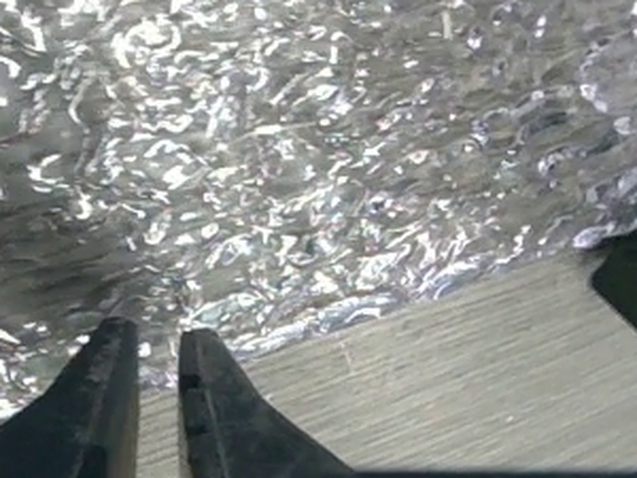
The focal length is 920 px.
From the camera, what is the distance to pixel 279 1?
134 millimetres

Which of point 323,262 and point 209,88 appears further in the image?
point 323,262

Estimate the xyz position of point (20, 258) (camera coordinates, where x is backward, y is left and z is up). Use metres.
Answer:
(-0.130, 0.044, -0.003)

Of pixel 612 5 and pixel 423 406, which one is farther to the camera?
pixel 423 406

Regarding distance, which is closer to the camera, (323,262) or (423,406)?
(323,262)

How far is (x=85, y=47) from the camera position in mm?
120

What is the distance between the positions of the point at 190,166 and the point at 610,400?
174 mm

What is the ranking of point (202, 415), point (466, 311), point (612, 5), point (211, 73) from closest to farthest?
point (202, 415) → point (211, 73) → point (612, 5) → point (466, 311)

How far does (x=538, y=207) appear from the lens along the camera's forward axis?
197mm

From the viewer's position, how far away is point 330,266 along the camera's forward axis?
0.560 feet

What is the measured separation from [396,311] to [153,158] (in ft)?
0.24

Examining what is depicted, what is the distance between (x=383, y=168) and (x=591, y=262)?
78 mm

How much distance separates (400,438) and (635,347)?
79 mm

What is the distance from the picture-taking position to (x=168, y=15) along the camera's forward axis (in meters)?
0.12

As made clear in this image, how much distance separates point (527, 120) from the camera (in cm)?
18.1

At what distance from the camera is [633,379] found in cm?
27.2

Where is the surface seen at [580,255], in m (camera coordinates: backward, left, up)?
(-0.218, -0.058, -0.004)

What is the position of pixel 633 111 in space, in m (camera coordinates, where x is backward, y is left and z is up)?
(-0.197, -0.062, 0.026)

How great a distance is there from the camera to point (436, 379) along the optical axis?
0.21 m

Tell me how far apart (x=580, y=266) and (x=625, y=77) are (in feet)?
0.16

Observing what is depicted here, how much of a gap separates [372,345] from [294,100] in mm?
67

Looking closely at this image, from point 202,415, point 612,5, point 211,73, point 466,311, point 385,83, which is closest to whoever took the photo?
point 202,415

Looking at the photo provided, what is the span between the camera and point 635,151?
0.20 meters
